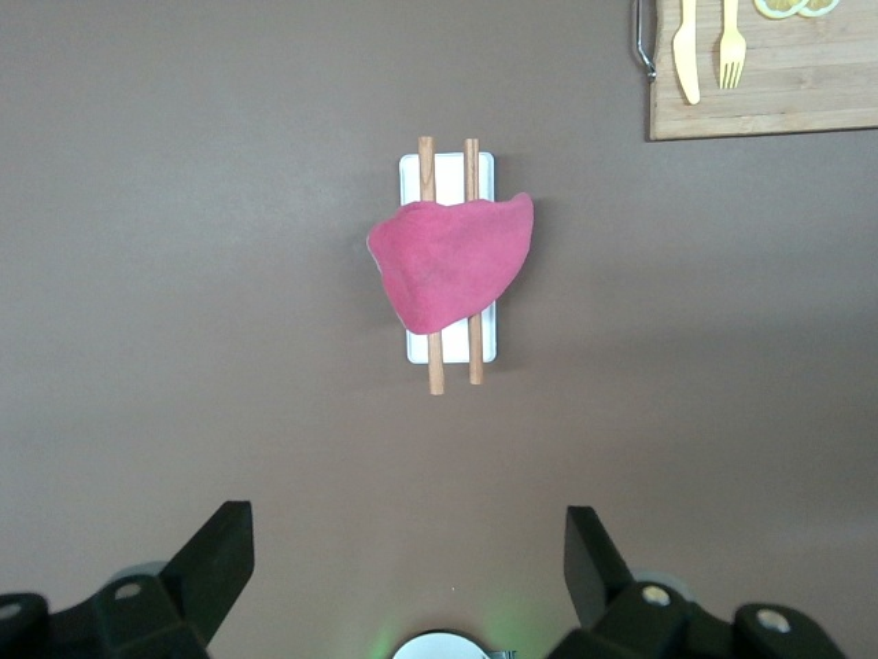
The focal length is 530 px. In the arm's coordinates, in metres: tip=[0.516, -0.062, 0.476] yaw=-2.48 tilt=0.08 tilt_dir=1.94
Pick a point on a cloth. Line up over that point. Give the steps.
Cloth: pixel (446, 260)
Spot straight below the gripper: (441, 340)
Offset right in the picture ≈ 0.007 m
Offset up in the picture ≈ 0.077 m
Picture right, in the arm's axes = (cos(yaw), sin(yaw)) = (cos(-2.48), sin(-2.48)) = (-0.789, -0.614)
Picture up, in the arm's axes = (-sin(yaw), cos(yaw)) = (0.614, -0.789)
Move = offset right · picture right + offset up · picture up = 0.007 · (-0.789, -0.614) + 0.077 · (0.614, -0.789) = (0.042, -0.065) m
Target = tip + move = (0.516, -0.062) + (0.042, -0.065) = (0.558, -0.127) m
Length of the move = √(0.042² + (-0.065)²) = 0.077 m
Lined up before moving (within 0.02 m)? 0.077 ≥ 0.02, so no
